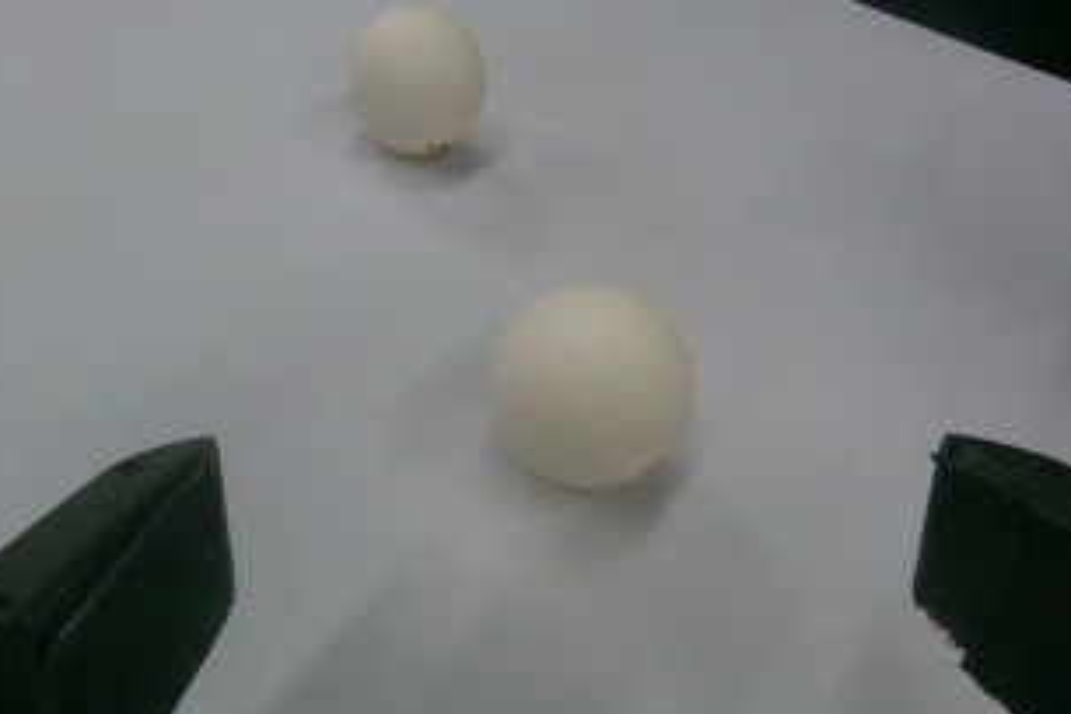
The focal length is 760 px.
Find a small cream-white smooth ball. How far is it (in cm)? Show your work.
Location: (593, 369)
Opposite edges: (491, 385), (691, 385)
Span in pixels = 691 - 491 = 200 px
Real span ≈ 3.7 cm
Depth = focal length · real span / span in pixels = 760 · 3.7 / 200 = 14.1 cm
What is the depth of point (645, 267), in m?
0.214
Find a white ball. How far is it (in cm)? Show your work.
Location: (418, 61)
Opposite edges: (351, 80), (484, 80)
Span in pixels = 484 - 351 = 133 px
Real span ≈ 3.7 cm
Depth = focal length · real span / span in pixels = 760 · 3.7 / 133 = 21.1 cm
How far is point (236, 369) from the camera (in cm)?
16.8
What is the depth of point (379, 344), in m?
0.179
